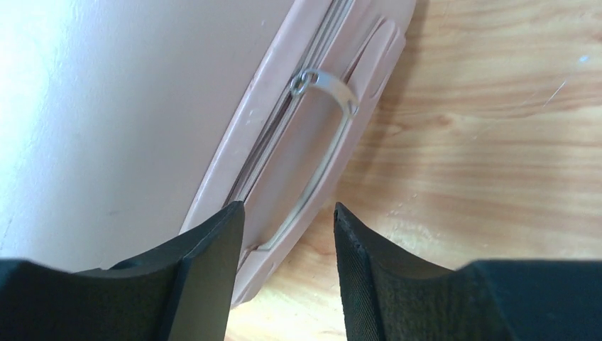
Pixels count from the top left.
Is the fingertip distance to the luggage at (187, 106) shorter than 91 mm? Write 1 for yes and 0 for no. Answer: 1
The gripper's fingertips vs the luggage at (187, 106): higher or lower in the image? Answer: lower
